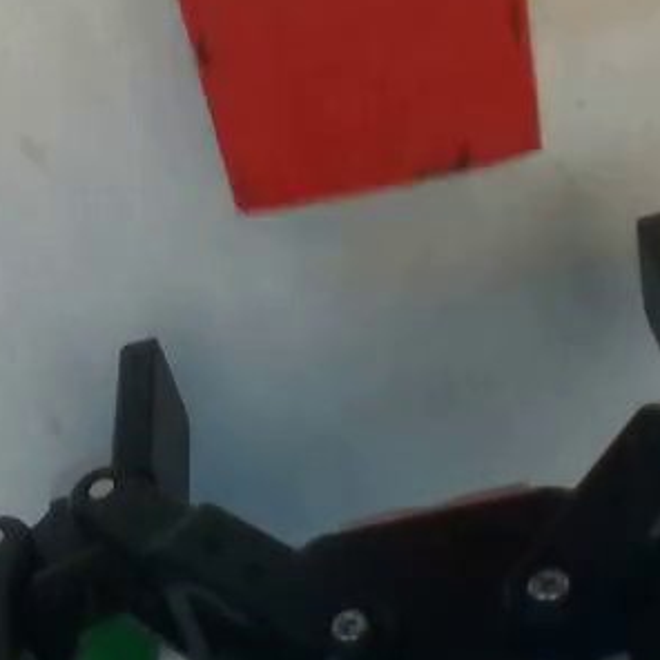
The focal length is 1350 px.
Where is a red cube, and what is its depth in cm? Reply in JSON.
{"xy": [357, 59], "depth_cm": 20.2}
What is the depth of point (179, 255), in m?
0.281
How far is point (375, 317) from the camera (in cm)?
28.8
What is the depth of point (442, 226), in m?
0.273
